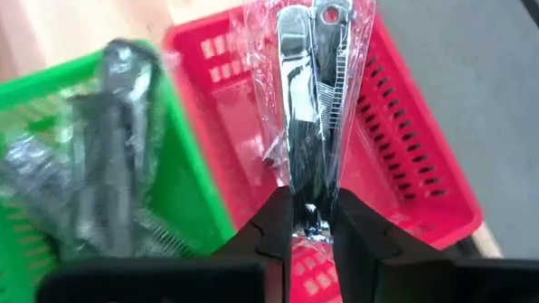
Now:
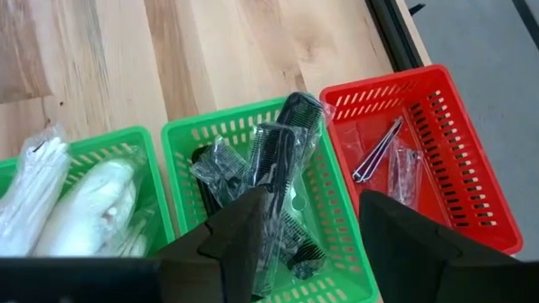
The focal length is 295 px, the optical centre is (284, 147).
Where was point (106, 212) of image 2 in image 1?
out of view
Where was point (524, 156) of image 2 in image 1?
[505, 99]
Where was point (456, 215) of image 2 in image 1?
[400, 185]
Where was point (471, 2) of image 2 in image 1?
out of view
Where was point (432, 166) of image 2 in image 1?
[364, 124]
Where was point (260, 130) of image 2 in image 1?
[70, 107]
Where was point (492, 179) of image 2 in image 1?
[434, 131]
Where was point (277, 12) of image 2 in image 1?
out of view
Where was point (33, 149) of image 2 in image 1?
out of view
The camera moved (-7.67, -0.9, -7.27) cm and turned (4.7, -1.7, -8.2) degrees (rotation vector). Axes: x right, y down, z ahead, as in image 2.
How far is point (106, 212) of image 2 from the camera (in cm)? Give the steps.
In image 1: out of view, so can't triangulate
Estimated depth ≈ 16.8 cm
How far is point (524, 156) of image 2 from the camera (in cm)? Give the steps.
In image 1: (505, 99)
Lens distortion: small
Corrected for the turn = (505, 99) rotated by (-4.7, 1.7, 8.2) degrees = (521, 156)
Shift in x = 521 - 524 = -3 px, too small to triangulate
Estimated depth ≈ 120.7 cm
